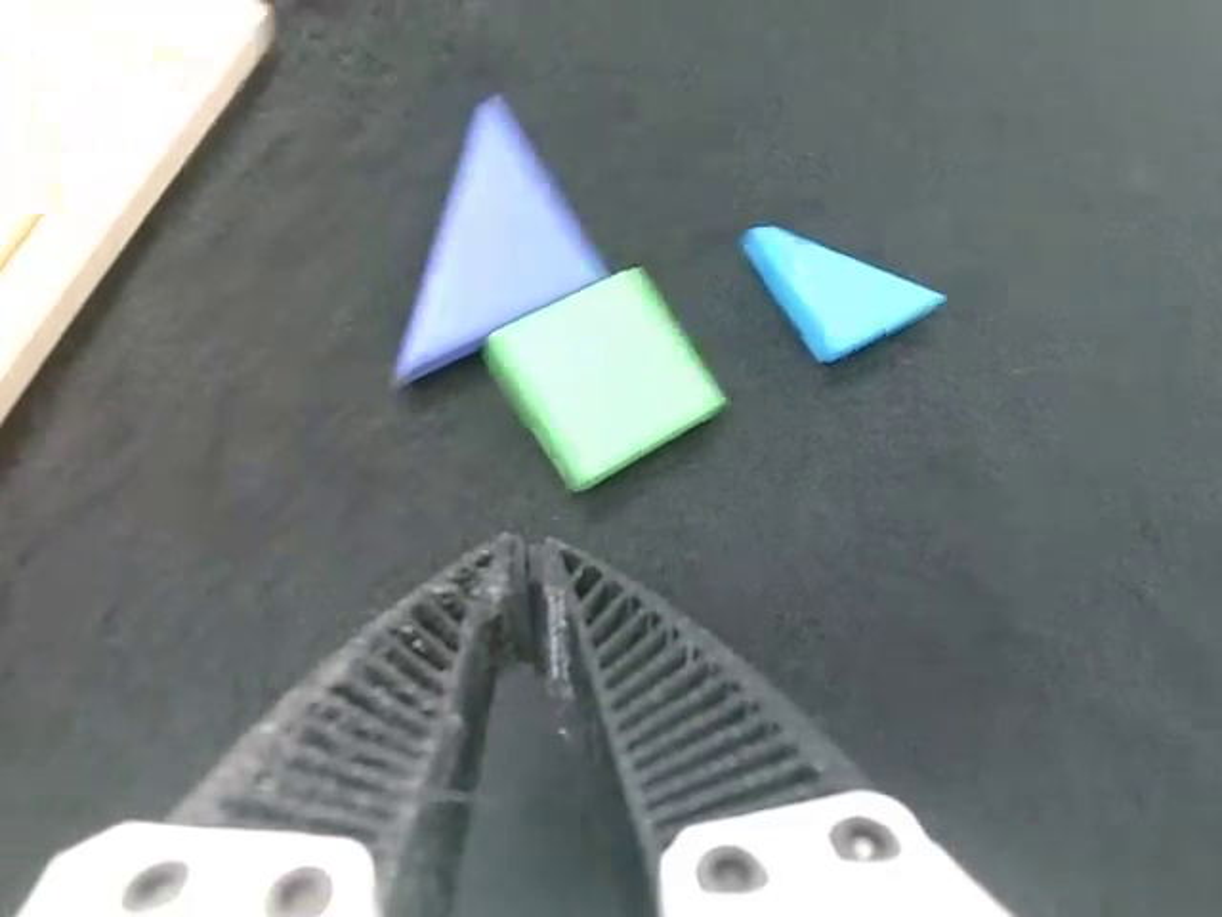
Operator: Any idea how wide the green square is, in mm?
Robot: 38 mm
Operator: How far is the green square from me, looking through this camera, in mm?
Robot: 172 mm
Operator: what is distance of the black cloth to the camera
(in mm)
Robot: 191 mm
